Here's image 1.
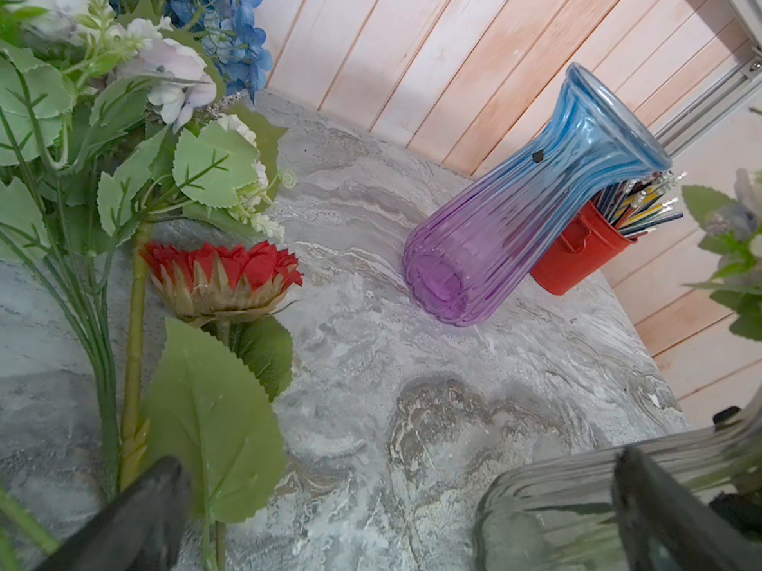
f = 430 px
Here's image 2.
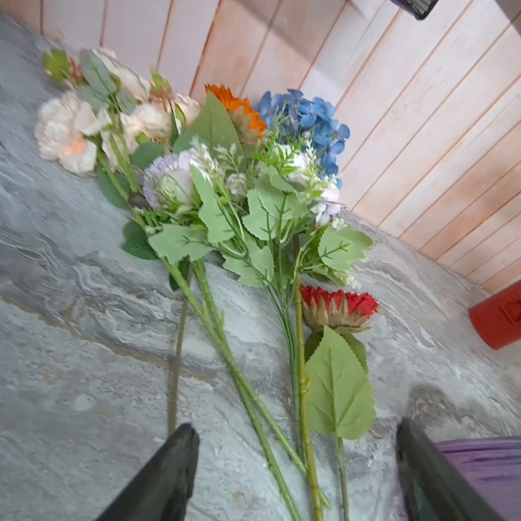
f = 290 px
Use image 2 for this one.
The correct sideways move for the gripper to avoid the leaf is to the left.
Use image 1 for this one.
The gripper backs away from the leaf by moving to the right.
